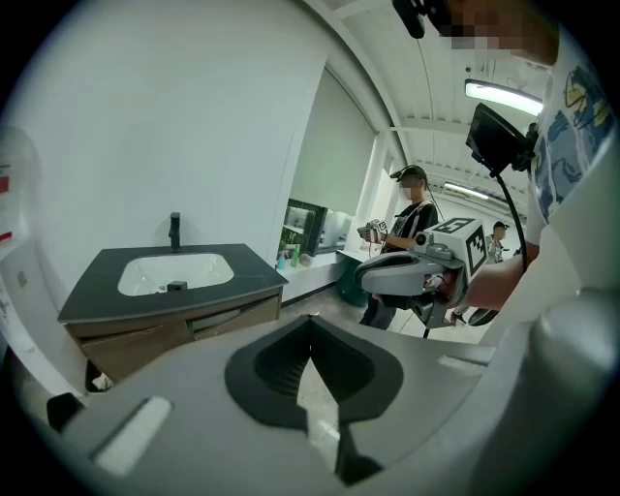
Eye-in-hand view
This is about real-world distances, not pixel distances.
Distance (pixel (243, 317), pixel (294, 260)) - 102.7 cm
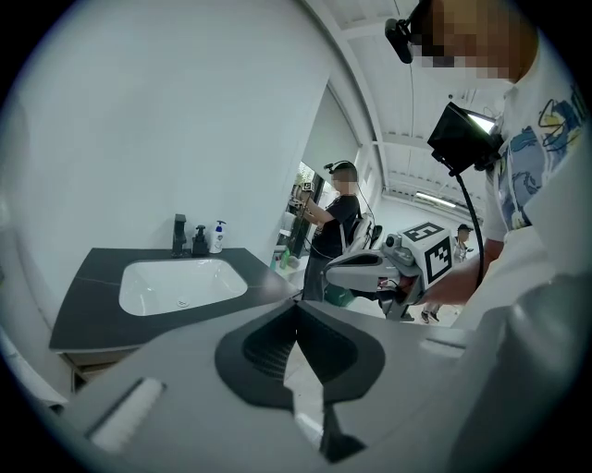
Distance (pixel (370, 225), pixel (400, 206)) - 387.3 cm
